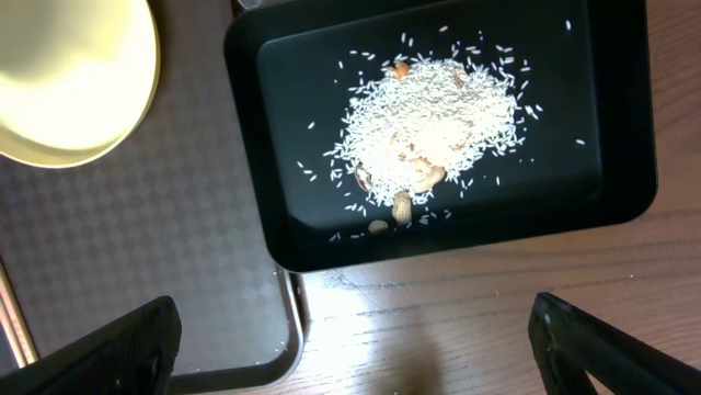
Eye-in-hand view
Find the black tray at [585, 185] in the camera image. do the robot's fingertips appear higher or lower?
Lower.

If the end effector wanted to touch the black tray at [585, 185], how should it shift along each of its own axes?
Right 18.4 cm; down 3.6 cm; forward 18.3 cm.

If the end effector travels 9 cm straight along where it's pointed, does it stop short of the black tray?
Yes.

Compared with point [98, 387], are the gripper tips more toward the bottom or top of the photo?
Top.

